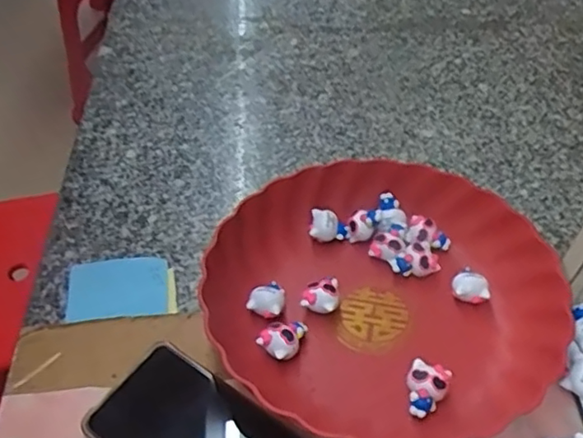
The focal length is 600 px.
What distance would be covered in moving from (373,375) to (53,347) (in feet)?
0.734

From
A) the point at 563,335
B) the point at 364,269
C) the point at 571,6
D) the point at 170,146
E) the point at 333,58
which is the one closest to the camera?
the point at 563,335

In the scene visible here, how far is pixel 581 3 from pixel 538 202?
1.113ft

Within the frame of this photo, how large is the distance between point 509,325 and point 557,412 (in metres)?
0.063

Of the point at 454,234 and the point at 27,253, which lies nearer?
the point at 454,234

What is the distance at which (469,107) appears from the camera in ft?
1.965

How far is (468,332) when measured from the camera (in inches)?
16.84

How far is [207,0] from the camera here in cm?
69.8

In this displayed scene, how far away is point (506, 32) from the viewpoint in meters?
0.682

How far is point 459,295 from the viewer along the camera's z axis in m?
0.433

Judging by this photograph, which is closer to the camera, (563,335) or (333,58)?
(563,335)

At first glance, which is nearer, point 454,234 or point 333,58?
point 454,234

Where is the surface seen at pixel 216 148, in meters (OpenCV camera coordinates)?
(-0.070, -0.065, 0.554)

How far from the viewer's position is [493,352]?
0.411 m

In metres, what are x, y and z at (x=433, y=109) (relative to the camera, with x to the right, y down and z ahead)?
(0.143, -0.110, 0.599)

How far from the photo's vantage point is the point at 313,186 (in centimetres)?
48.6

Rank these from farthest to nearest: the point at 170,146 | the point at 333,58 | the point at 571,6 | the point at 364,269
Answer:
the point at 571,6, the point at 333,58, the point at 170,146, the point at 364,269

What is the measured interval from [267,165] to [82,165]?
0.540 feet

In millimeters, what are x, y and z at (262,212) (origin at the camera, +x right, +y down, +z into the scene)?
(-23, -5, 464)

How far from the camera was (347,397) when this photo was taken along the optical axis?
396 mm

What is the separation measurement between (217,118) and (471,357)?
32.6 centimetres

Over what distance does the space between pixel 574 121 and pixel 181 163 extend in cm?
38.5

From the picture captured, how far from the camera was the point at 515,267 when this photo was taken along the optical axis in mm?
442
